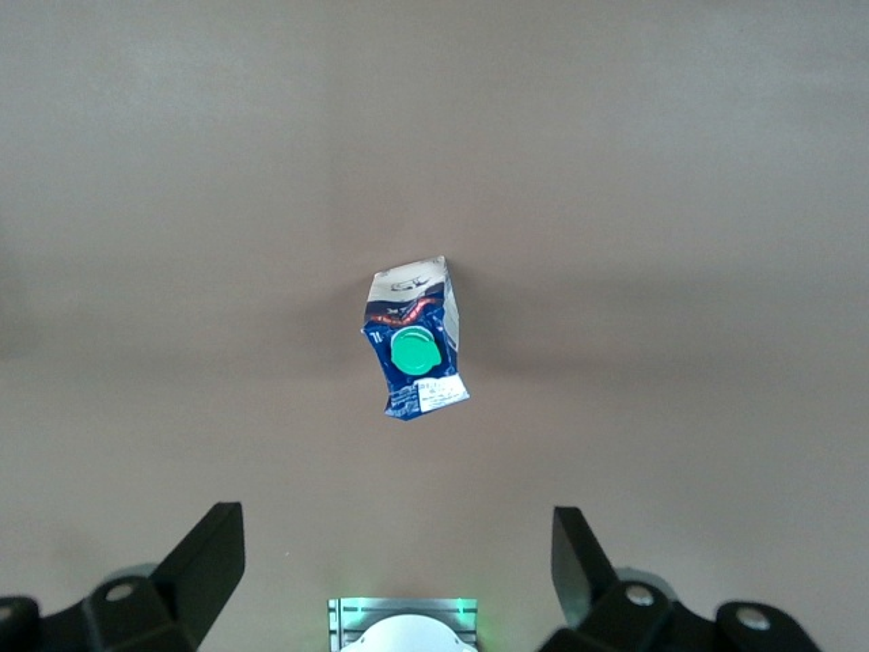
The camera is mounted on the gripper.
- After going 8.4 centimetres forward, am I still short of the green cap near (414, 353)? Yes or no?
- yes
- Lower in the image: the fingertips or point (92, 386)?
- The fingertips are lower in the image.
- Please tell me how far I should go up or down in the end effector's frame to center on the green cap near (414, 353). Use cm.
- Offset is 1.9 centimetres up.
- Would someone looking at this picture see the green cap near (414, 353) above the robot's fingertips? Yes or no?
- Yes.
